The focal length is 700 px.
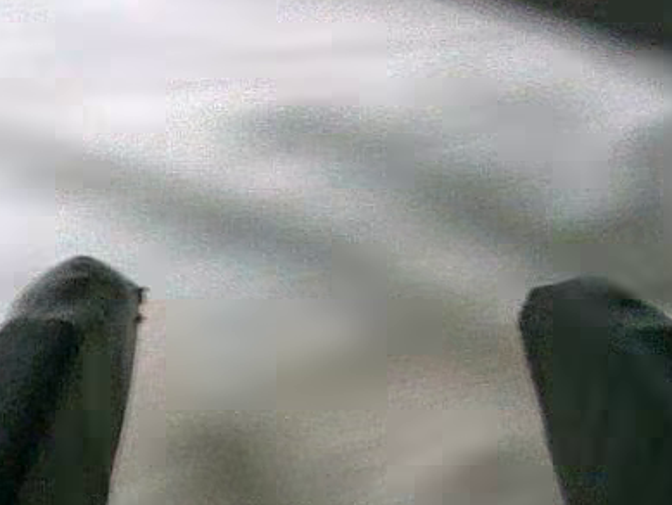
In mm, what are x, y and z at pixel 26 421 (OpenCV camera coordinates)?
(-27, 15, 60)

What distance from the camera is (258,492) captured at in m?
0.116

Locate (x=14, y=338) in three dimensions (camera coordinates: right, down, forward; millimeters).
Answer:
(-32, 9, 68)

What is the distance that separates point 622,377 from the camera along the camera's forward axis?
77 millimetres

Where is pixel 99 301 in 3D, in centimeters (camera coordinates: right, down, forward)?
(-2.8, 0.6, 8.2)

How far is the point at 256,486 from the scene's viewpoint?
11.6 cm

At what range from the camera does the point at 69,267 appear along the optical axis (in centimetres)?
8.8

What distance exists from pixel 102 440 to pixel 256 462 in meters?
0.043

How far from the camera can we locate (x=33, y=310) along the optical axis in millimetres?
74

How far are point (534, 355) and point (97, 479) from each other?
0.061 metres

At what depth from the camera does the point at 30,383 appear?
64 mm

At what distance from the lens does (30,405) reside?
6.2 centimetres

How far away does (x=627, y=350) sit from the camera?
7.7cm

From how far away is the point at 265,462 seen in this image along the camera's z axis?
11.9cm
